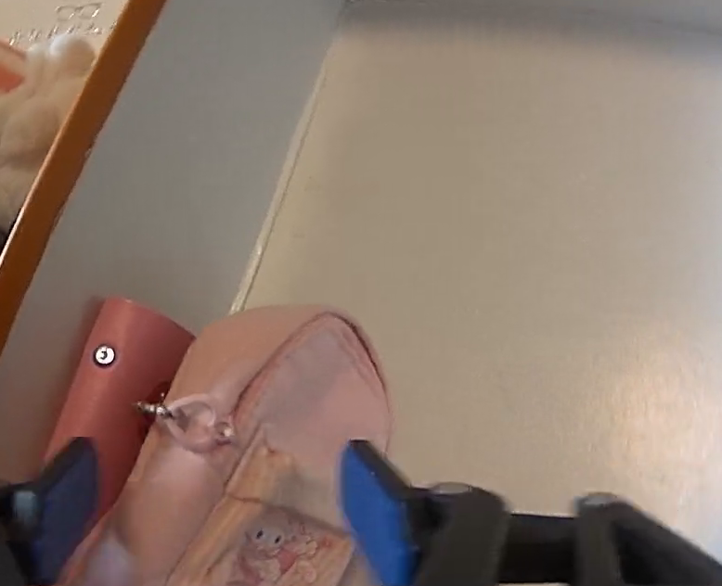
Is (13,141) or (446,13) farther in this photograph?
(446,13)

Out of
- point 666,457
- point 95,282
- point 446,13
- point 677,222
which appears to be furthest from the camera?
point 446,13

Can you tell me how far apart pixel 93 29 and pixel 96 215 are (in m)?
0.14

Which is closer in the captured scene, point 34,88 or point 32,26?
point 34,88

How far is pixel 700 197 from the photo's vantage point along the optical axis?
0.24 m

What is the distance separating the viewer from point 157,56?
199 millimetres

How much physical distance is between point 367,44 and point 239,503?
0.23m

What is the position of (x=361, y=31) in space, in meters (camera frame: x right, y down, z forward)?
(0.004, -0.121, 0.308)

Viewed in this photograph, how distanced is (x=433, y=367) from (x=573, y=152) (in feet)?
0.33

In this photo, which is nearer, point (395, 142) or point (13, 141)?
point (13, 141)

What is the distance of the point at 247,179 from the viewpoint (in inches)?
10.44

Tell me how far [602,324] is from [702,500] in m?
0.07

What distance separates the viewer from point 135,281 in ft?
0.69

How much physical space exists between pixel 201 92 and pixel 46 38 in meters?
0.11

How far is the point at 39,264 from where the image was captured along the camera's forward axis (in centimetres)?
17.1

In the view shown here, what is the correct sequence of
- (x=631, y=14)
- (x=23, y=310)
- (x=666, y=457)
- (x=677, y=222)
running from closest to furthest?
(x=23, y=310)
(x=666, y=457)
(x=677, y=222)
(x=631, y=14)

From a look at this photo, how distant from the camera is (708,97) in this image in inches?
9.99

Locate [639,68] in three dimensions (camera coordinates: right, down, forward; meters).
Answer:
(0.121, -0.092, 0.266)

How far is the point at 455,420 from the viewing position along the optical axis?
23.8 centimetres

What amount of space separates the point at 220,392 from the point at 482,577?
9.2 centimetres

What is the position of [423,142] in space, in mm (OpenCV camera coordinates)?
(27, -61, 281)

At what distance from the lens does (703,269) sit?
0.23 m

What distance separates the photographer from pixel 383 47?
11.89 inches
